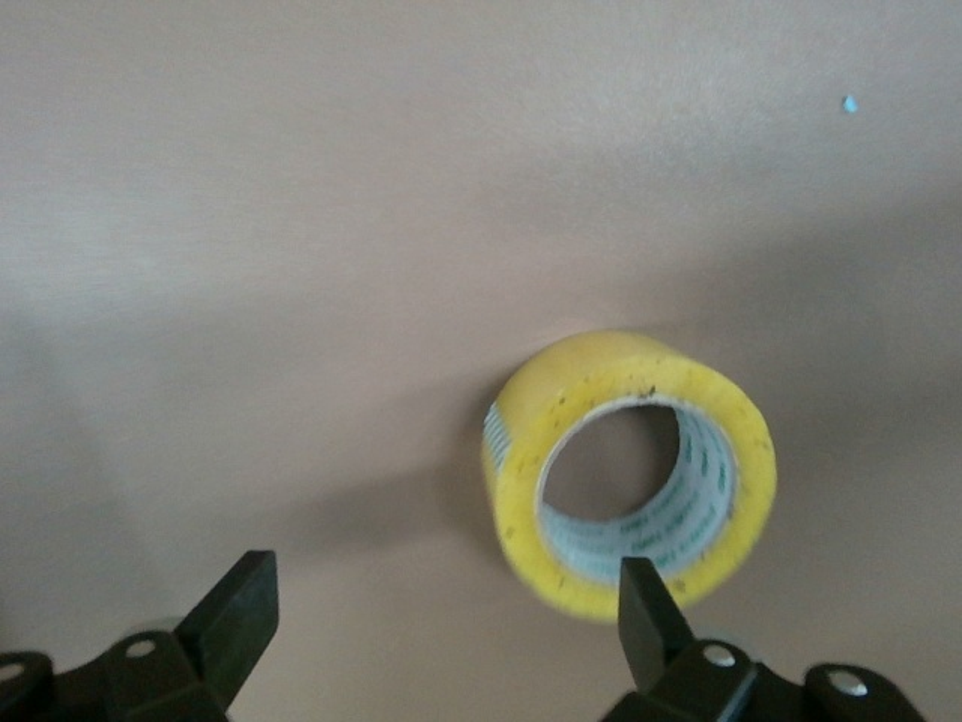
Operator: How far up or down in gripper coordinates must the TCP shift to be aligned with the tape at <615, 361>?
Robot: up: 2.4 in
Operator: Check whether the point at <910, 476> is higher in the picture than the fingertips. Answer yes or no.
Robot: yes
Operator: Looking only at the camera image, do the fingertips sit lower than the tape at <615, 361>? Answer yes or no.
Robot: yes
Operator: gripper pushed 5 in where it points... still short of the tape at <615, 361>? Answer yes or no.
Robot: no
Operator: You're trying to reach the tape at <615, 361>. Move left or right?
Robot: right
